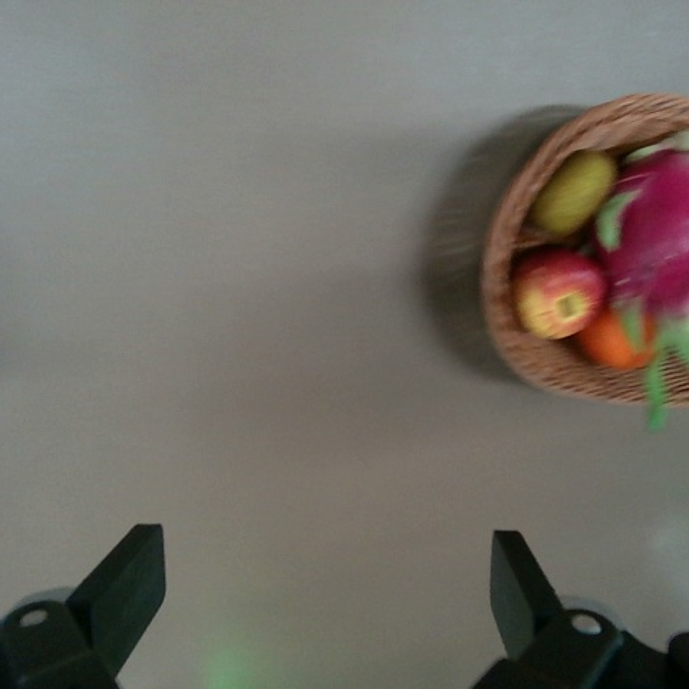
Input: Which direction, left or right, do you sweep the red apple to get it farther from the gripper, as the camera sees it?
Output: Right
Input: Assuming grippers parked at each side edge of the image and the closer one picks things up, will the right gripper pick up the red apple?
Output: Yes
